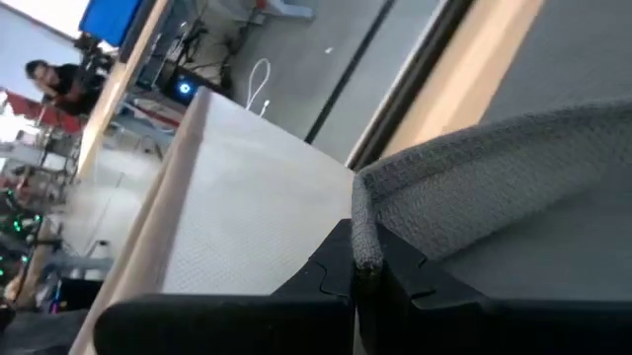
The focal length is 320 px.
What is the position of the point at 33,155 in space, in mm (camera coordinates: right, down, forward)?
(-3350, -295, 3706)

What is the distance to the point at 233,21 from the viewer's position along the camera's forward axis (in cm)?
305.0

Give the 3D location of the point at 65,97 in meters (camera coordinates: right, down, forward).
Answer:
(-2.374, -0.782, 2.964)

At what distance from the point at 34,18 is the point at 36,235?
6.386 ft

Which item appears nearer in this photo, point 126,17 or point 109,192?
point 126,17

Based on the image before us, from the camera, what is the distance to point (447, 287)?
61 millimetres

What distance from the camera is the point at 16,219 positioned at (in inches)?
111.34

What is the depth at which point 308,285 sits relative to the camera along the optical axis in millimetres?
63

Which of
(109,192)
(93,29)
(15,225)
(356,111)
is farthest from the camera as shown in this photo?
(109,192)

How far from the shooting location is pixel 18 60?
10.128 ft

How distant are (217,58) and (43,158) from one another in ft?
8.39

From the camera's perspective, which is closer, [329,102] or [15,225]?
[329,102]

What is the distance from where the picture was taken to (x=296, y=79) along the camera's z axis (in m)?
1.99

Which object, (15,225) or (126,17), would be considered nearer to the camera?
(126,17)

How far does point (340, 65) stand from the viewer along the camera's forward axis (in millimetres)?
1725

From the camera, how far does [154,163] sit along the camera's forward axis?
3.45 m

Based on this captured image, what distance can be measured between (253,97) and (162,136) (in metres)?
0.75

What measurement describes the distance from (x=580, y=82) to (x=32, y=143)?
4969 millimetres

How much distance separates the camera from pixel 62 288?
101.84 inches

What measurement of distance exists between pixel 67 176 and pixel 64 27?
180.1cm

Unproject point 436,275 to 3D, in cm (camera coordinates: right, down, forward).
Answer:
(2.5, 2.0, 6.6)

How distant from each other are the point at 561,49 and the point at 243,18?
3.16m

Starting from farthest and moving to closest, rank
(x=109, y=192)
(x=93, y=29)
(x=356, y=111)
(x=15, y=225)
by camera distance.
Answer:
(x=109, y=192)
(x=15, y=225)
(x=93, y=29)
(x=356, y=111)
